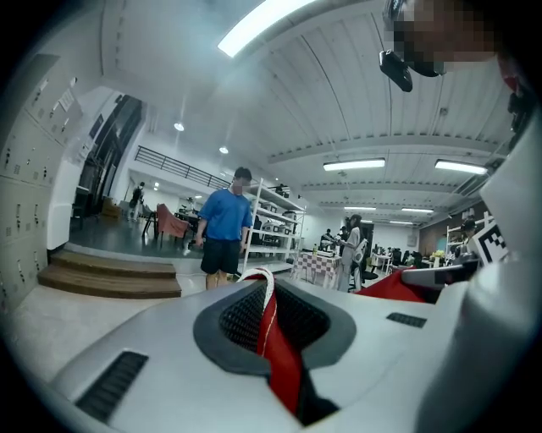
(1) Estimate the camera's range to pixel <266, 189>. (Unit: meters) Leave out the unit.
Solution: 2.499
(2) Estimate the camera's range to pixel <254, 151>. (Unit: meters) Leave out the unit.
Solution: 2.956
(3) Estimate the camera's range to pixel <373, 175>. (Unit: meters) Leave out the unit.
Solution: 2.798
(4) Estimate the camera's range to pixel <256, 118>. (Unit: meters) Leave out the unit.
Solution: 1.957
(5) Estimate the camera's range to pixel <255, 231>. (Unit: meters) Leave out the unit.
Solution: 2.333
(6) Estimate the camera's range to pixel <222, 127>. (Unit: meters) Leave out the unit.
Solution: 2.245
